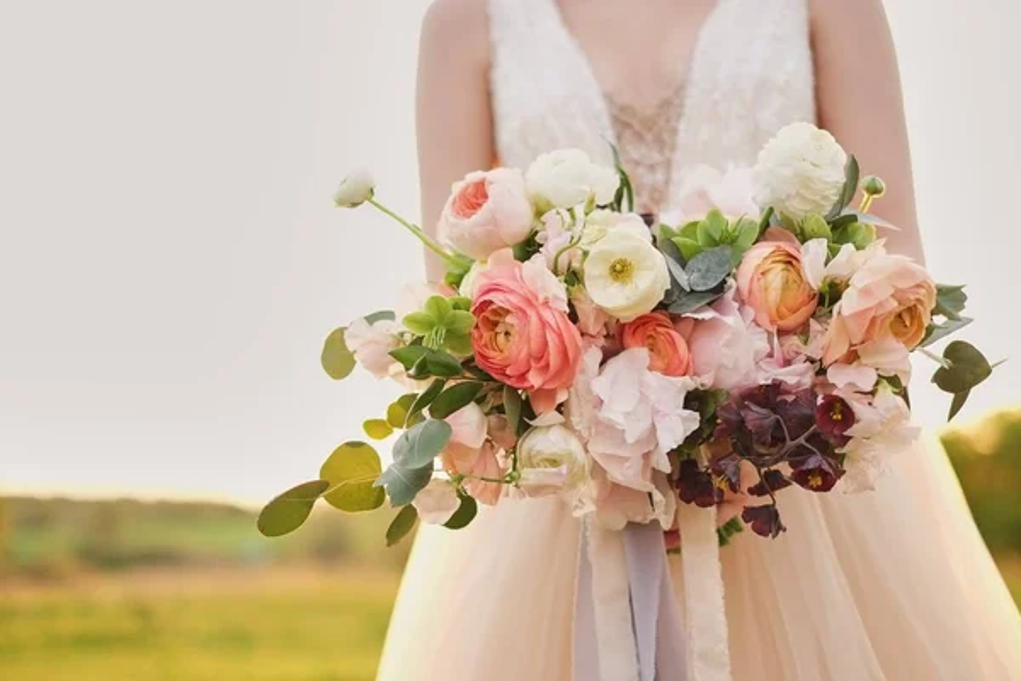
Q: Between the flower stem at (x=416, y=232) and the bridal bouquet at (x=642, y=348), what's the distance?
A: 0.6 feet
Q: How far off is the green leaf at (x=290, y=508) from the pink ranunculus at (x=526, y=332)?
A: 0.6 feet
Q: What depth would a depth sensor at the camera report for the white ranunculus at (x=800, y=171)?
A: 4.5 feet
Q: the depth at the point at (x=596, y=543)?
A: 4.7 feet
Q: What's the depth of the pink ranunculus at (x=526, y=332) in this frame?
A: 4.2 feet
